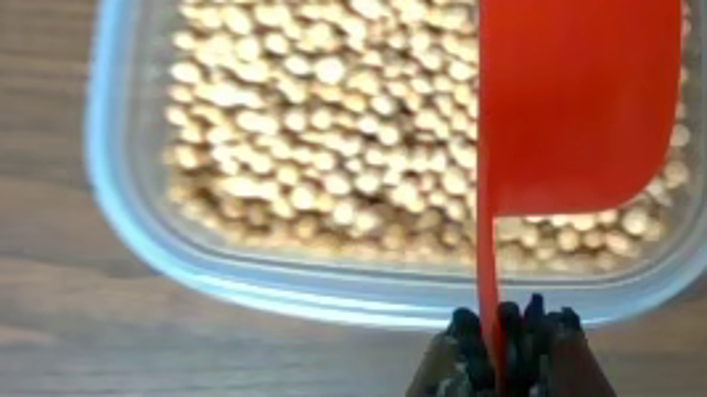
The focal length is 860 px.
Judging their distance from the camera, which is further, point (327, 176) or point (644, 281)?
point (327, 176)

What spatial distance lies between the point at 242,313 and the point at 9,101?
102 millimetres

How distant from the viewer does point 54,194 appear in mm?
290

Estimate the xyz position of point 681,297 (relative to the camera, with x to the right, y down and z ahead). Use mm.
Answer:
(104, 32, 267)

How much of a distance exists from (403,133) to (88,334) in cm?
12.6

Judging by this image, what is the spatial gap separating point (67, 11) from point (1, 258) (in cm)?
8.1

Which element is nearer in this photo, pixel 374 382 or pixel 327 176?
pixel 327 176

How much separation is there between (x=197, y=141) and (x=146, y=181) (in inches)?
0.69

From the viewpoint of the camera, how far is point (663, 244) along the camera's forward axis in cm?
20.6

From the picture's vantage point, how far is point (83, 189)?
0.950ft

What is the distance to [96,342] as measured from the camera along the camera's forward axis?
0.288m

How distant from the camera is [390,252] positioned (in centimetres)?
22.3

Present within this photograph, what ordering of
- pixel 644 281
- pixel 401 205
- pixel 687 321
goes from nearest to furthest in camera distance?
pixel 644 281, pixel 401 205, pixel 687 321

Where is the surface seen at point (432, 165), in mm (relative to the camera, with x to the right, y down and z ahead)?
(21, -9, 225)

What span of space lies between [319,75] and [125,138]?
50 mm

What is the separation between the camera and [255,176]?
0.743 ft

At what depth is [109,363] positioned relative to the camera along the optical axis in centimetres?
28.7

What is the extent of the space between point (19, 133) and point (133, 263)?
56 millimetres

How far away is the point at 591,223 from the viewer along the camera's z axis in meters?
0.214

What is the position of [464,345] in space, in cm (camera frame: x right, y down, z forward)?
(1.2, 1.5, 9.3)

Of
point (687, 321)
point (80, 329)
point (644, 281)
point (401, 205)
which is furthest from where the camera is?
point (80, 329)

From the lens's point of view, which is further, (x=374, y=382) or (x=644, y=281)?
(x=374, y=382)

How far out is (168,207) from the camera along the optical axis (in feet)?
0.727
